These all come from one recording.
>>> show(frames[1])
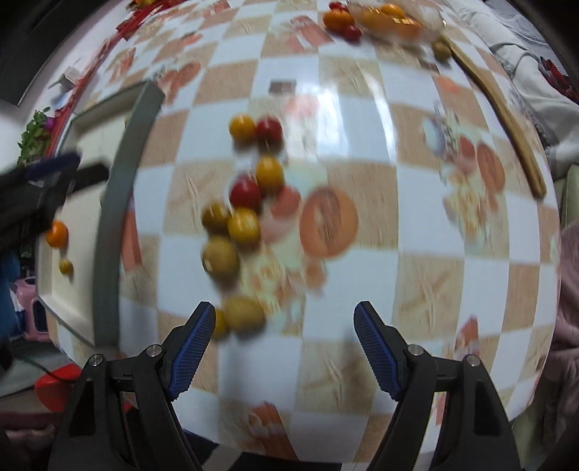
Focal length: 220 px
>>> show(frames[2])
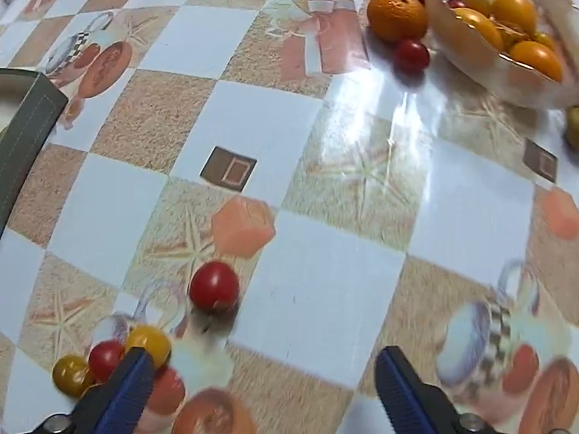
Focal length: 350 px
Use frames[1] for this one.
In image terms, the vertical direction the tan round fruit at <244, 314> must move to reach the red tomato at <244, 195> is up.
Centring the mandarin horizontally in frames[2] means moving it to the left.
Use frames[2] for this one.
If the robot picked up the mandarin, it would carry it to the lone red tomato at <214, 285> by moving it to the left in the frame.
